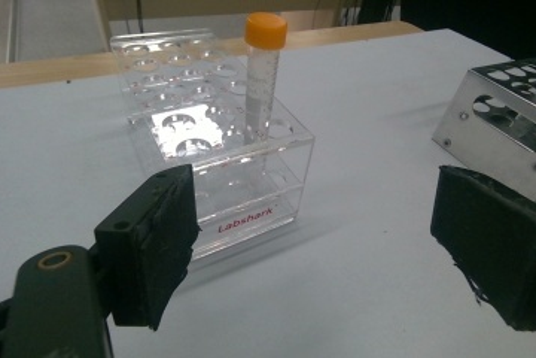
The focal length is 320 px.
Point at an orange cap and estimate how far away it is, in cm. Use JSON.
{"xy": [267, 26], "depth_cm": 15.3}
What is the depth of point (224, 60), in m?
0.232
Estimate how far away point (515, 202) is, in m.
0.074
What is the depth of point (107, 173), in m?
0.235
